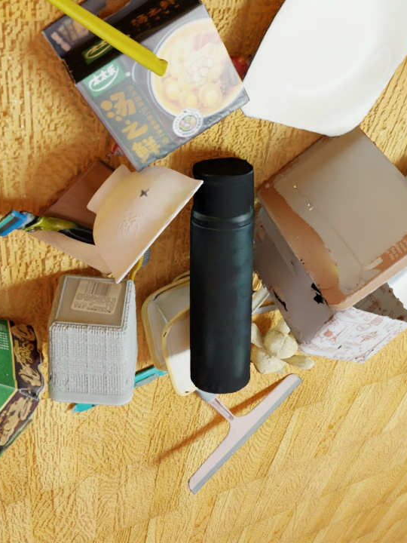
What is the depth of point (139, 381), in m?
0.903
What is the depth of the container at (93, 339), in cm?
72.3
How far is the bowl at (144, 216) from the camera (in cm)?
60.9
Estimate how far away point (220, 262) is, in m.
0.688
